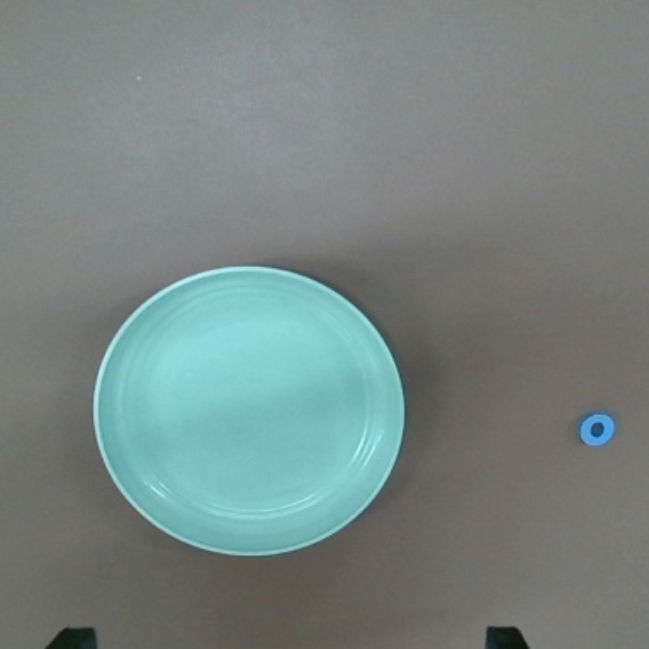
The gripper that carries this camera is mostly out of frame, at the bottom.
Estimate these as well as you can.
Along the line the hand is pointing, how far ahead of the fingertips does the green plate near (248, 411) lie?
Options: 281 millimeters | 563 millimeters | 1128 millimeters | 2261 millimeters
281 millimeters
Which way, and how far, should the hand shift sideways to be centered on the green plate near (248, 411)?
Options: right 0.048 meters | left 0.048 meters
left 0.048 meters
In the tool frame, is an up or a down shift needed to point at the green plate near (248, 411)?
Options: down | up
up
